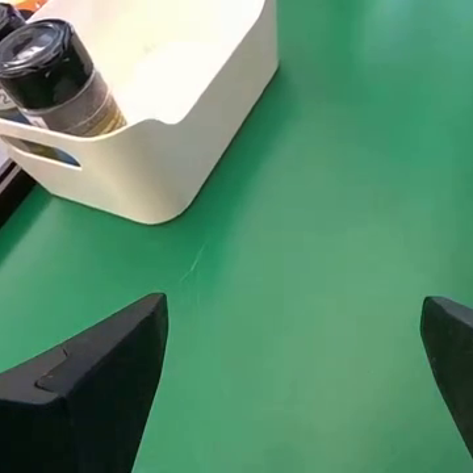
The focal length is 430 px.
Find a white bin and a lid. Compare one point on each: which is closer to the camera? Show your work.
White bin: pixel (181, 51), depth ~ 36.2 cm
Lid: pixel (41, 63), depth ~ 19.3 cm
Compare the depths: 19.3 < 36.2
Closer to the camera: lid
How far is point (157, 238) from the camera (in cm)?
26.4
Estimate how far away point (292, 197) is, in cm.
26.0
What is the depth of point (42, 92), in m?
0.201
